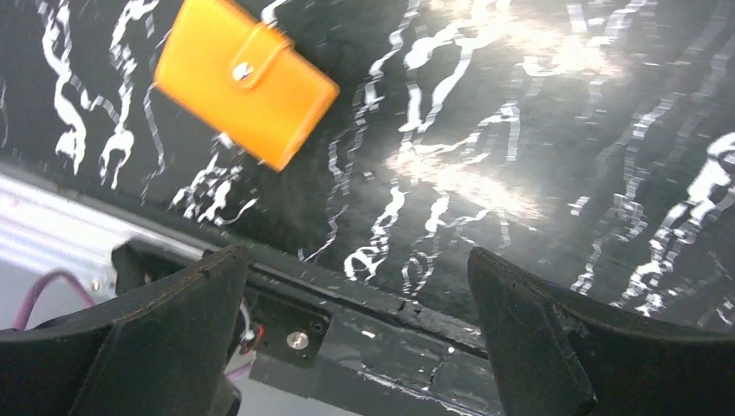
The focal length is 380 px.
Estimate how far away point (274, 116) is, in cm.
25.2
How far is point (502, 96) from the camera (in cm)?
25.1
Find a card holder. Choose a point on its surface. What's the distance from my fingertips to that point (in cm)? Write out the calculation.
Where the fingertips would meet: at (354, 256), depth ≈ 14.9 cm
Card holder: at (233, 73), depth ≈ 24.1 cm
Forward = object depth − fingertip depth = 24.1 − 14.9 = 9.2 cm
Right of the fingertips ≈ -8.0 cm
Down from the fingertips ≈ -10.7 cm
Straight-line distance = √(forward² + right² + down²) = √(9.2² + (-8.0)² + (-10.7)²) = 16.2 cm
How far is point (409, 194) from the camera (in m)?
0.286
